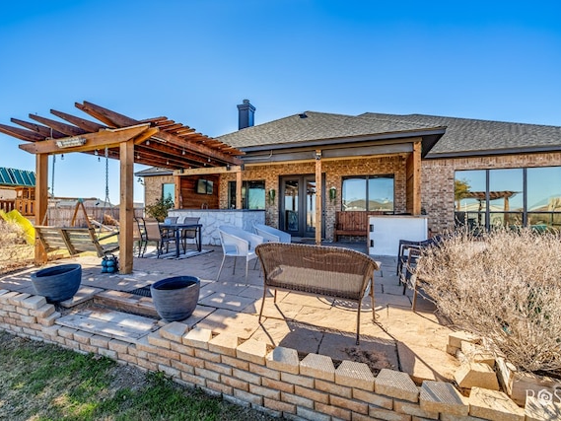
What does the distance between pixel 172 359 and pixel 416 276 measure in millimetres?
2544

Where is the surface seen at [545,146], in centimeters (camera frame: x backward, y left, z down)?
(-709, -702, -170)

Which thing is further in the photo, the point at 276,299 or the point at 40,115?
the point at 40,115

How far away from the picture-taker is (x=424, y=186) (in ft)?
27.6

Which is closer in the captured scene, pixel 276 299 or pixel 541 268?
pixel 541 268

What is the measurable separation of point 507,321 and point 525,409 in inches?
19.1

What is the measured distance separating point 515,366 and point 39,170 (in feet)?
23.8

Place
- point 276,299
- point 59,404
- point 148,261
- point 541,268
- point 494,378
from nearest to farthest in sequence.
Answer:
point 494,378 → point 59,404 → point 541,268 → point 276,299 → point 148,261

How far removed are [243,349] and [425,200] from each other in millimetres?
8223

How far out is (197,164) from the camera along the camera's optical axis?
309 inches

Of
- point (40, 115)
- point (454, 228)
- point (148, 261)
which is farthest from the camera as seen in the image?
point (454, 228)

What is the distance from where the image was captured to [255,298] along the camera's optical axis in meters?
3.25

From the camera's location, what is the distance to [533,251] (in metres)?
2.77

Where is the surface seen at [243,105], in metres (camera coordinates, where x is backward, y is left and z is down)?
(-12.46, 1.81, -4.99)

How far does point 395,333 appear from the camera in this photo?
2.40m

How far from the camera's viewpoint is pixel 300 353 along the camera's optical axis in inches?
80.7

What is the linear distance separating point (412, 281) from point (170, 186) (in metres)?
11.1

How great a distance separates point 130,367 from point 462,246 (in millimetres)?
3633

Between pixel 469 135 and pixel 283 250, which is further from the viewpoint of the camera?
pixel 469 135

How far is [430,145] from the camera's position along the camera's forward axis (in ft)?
21.5

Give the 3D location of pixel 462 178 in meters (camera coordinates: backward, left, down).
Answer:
(-8.19, -5.61, -0.97)

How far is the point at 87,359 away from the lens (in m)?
2.46

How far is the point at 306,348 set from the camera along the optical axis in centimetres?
215
